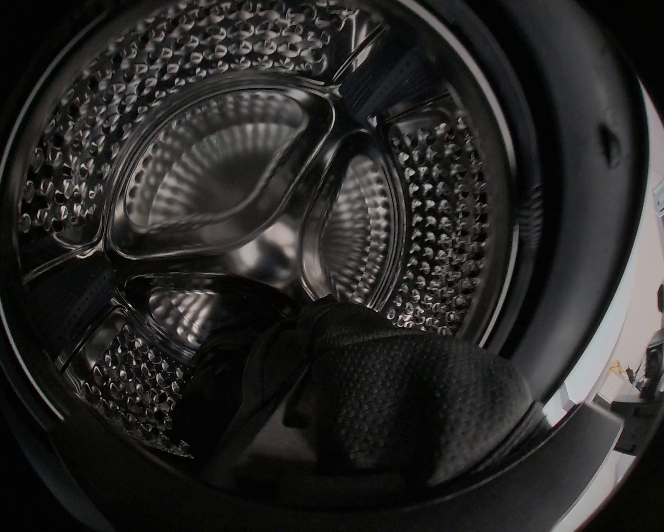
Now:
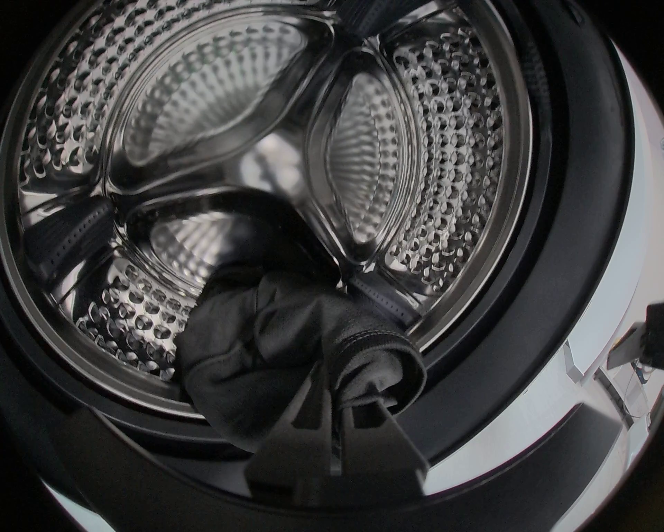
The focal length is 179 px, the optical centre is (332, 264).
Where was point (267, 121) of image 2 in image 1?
[268, 210]
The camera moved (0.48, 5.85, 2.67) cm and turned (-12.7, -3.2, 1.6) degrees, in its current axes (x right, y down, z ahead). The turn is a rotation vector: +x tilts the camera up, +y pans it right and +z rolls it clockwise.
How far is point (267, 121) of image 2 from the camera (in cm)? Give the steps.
Same point in image 1: (268, 210)
Lens distortion: too large to triangulate
Depth ≈ 17.0 cm
